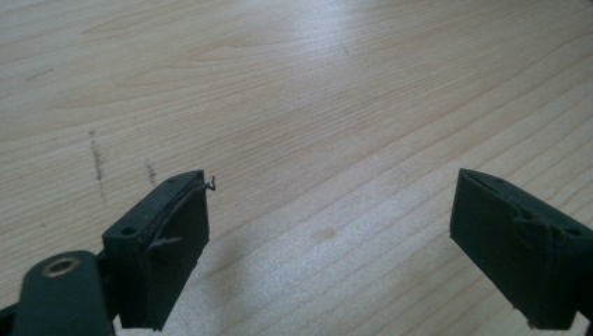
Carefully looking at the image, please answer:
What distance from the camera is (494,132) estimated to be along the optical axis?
146mm

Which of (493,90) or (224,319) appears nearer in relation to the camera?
(224,319)

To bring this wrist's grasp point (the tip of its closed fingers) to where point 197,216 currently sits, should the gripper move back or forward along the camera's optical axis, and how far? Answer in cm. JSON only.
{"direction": "back", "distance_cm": 2.8}

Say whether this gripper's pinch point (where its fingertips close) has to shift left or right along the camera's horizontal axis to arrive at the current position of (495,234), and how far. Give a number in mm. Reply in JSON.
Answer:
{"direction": "right", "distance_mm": 41}

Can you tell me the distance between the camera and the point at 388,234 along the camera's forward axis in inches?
4.76

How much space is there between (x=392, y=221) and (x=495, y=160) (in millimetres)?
60

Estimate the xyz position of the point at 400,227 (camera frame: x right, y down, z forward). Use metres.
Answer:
(0.042, 0.024, 0.123)

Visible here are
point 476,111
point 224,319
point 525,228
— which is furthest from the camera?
point 476,111

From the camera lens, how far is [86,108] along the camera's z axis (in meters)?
0.154

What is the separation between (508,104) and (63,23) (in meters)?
0.262

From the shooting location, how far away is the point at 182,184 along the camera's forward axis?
82 millimetres

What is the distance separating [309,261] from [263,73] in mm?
103

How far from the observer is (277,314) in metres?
0.107

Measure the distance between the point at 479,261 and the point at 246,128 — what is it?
10.8 cm

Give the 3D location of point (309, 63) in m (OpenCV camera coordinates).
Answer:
(0.007, -0.058, 0.170)

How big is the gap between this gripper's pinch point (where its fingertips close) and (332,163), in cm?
2.7

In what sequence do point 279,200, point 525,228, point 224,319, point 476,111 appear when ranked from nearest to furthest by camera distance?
point 525,228
point 224,319
point 279,200
point 476,111

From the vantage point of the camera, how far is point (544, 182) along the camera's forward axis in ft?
0.435

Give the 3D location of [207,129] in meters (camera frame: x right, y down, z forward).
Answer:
(-0.043, -0.019, 0.147)

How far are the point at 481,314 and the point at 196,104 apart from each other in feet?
0.498

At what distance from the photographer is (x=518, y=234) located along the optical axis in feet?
0.229

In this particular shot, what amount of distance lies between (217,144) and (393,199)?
0.273 ft

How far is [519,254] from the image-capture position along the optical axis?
6.9 centimetres

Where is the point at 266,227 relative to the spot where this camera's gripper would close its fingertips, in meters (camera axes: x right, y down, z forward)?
(-0.022, 0.016, 0.009)

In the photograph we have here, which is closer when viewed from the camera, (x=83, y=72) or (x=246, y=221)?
(x=246, y=221)

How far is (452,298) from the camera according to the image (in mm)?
109

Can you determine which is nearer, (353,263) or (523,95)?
(353,263)
